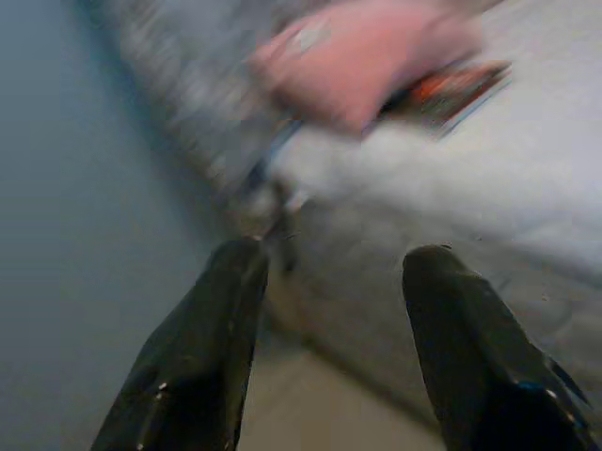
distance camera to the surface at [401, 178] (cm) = 53.3
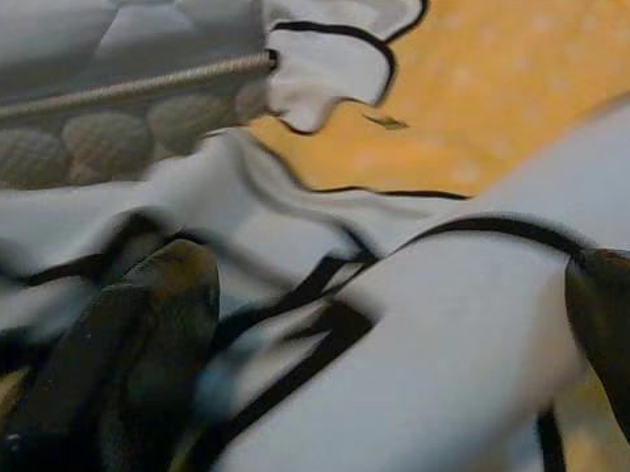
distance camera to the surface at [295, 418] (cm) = 9.0
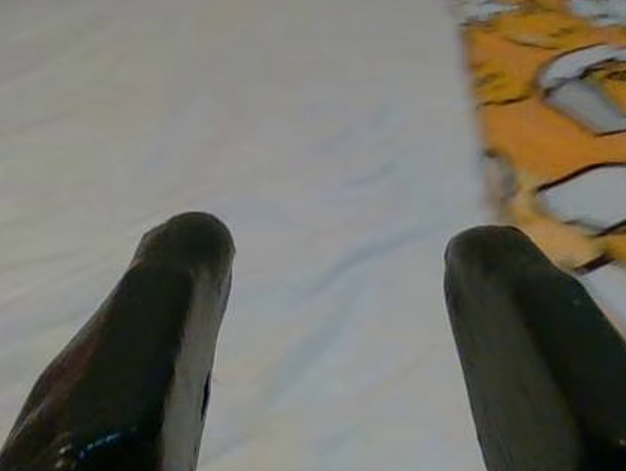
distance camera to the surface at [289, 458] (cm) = 26.4
